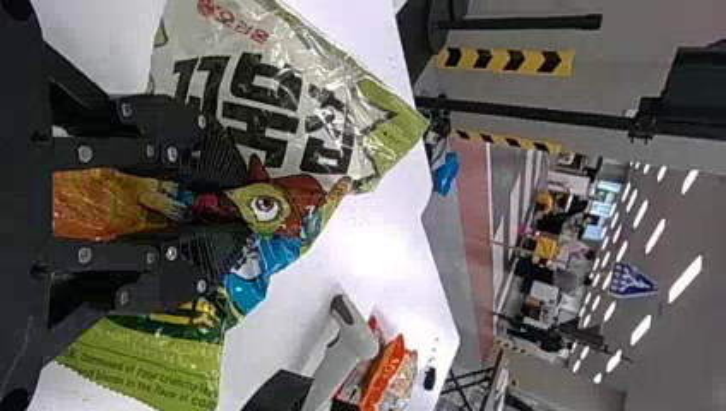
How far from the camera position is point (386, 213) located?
638 millimetres

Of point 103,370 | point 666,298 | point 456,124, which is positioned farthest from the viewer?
point 666,298

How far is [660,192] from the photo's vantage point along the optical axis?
312.96 inches

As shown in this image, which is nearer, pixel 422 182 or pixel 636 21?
pixel 422 182

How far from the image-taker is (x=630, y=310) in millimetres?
7647

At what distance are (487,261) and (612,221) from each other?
5997mm

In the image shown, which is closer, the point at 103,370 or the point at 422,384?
the point at 103,370

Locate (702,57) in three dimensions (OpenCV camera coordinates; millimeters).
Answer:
(1169, -505, 1270)

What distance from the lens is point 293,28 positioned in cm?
20.9

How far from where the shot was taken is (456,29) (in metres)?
2.158

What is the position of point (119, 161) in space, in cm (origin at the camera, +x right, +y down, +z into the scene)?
(-9.5, -1.6, 14.3)

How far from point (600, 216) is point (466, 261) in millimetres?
6934

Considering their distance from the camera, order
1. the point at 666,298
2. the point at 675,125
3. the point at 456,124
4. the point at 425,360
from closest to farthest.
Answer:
the point at 425,360
the point at 675,125
the point at 456,124
the point at 666,298

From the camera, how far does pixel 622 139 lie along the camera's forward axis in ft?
7.190

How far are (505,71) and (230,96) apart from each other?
236.1cm

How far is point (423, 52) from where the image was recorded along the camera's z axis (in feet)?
7.157

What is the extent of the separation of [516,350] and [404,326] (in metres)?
8.451

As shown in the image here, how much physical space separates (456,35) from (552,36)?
563mm

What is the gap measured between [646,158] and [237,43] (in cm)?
269.3

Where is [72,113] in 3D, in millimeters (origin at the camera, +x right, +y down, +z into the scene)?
(-113, -35, 143)

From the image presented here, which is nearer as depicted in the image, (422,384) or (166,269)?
(166,269)

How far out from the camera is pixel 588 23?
1731 mm

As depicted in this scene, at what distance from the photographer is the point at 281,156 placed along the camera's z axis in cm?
20.4
